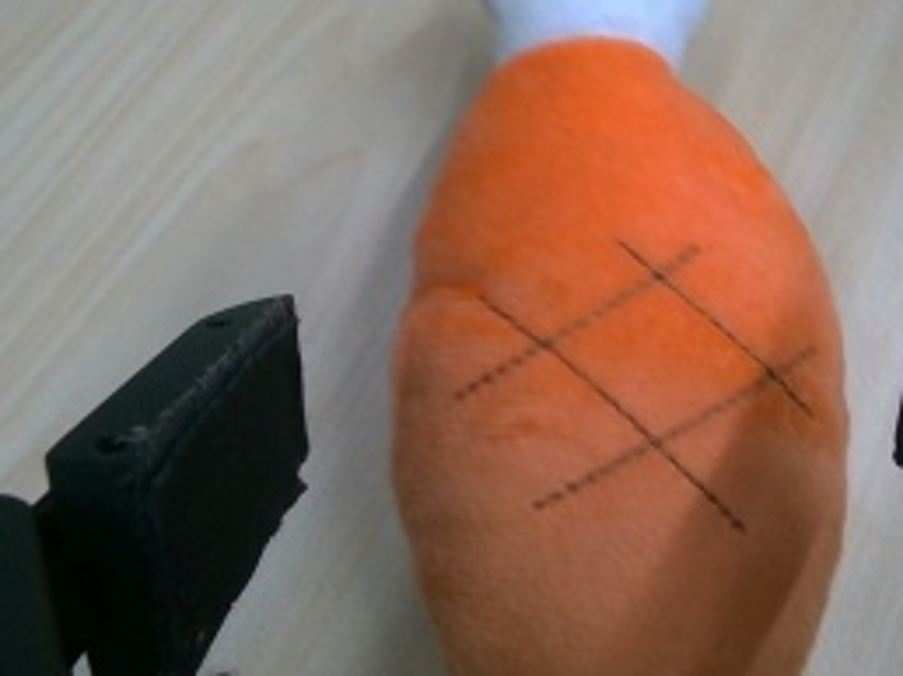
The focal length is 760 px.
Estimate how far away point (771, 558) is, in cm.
10.9
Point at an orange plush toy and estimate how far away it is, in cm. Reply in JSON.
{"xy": [621, 471], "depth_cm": 10.8}
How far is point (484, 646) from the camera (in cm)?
10.6
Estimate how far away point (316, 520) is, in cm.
15.1
